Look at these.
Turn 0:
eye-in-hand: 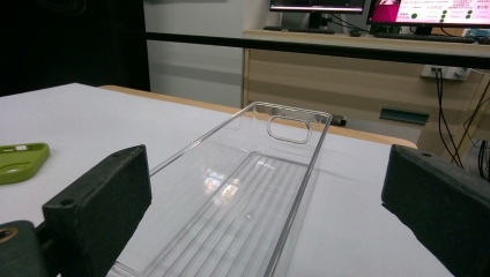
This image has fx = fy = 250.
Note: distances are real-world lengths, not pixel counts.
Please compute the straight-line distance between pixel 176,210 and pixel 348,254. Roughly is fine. 14 centimeters.
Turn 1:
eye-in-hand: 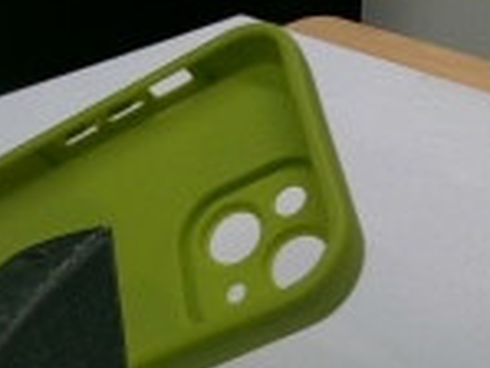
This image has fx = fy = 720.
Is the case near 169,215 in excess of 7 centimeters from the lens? Yes.
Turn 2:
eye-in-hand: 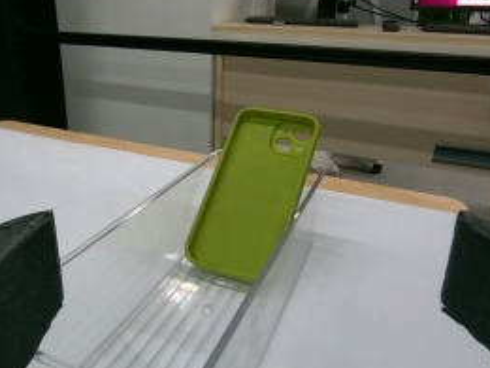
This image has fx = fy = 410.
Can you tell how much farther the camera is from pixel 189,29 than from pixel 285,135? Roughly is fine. 117 centimeters.
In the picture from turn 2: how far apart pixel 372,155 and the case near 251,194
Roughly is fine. 125 centimeters.
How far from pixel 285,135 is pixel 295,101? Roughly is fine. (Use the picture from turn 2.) 120 centimeters.
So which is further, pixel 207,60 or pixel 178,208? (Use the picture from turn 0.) Pixel 207,60.
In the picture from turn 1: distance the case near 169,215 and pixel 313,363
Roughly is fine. 13 centimeters.
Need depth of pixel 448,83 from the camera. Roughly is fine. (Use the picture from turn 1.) 48 centimeters.
